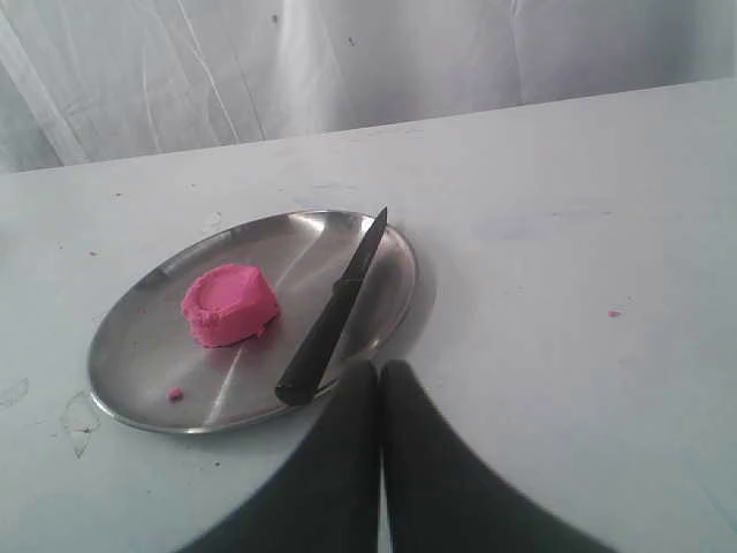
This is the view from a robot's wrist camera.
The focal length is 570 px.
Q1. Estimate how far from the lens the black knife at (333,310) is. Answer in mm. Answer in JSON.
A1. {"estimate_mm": 392}

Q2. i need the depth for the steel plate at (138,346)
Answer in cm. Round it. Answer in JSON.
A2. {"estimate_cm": 46}

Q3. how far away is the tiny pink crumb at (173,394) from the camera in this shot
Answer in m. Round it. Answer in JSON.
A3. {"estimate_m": 0.40}

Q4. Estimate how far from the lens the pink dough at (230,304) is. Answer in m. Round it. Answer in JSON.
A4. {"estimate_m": 0.42}

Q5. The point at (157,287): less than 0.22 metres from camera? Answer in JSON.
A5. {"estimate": false}

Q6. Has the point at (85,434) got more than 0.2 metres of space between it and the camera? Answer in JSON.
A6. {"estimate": true}

